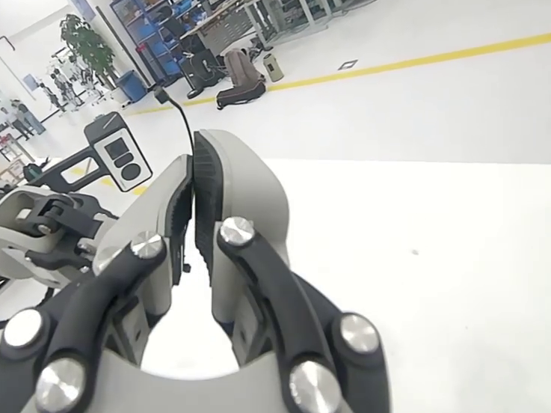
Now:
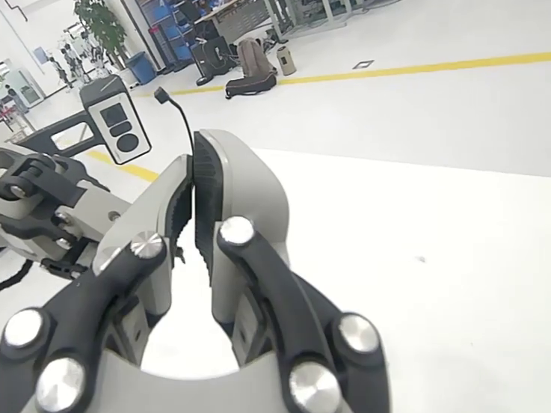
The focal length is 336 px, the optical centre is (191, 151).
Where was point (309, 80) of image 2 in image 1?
[297, 84]
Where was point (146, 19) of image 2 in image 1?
[133, 39]
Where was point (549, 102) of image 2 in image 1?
[528, 87]
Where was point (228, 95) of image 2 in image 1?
[219, 105]
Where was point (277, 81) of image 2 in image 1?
[266, 88]
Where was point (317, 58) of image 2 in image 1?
[302, 62]
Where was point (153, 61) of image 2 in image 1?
[143, 79]
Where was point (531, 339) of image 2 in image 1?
[520, 318]
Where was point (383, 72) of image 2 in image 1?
[367, 70]
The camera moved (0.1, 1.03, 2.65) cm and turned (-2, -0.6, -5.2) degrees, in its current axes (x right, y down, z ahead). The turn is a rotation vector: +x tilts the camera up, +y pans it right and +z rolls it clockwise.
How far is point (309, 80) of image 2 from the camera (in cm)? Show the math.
In image 1: (297, 84)
Lens distortion: small
Corrected for the turn = (297, 84) rotated by (2, 0.6, 5.2) degrees = (308, 82)
Parallax in y = 82 − 80 = 2 px, too small to triangulate
Depth by eye ≈ 278.5 cm
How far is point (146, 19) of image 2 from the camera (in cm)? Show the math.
In image 1: (133, 39)
Lens distortion: small
Corrected for the turn = (133, 39) rotated by (2, 0.6, 5.2) degrees = (147, 21)
Parallax in y = 21 − 19 = 2 px, too small to triangulate
Depth by eye ≈ 489.8 cm
